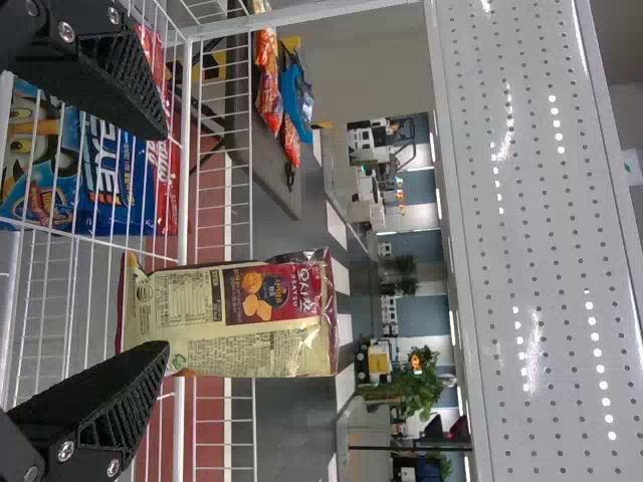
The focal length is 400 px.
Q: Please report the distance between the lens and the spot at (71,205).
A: Approx. 44.9 cm.
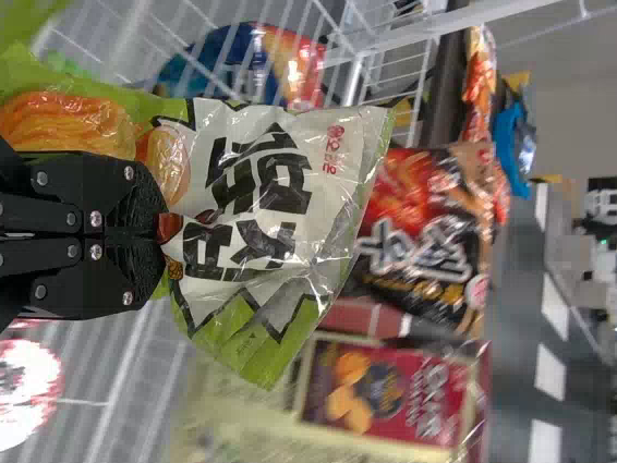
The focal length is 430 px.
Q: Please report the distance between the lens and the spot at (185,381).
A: Approx. 33.6 cm.
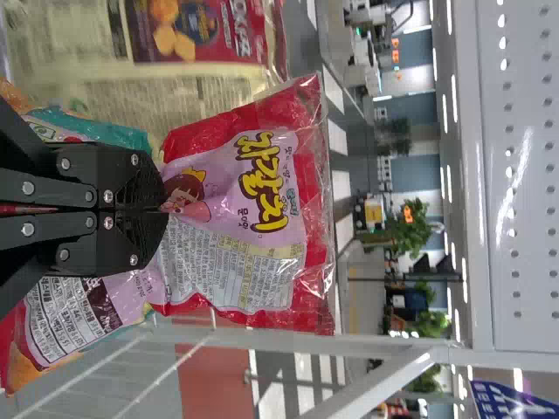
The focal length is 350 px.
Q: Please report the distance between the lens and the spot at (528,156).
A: Approx. 25.4 cm.
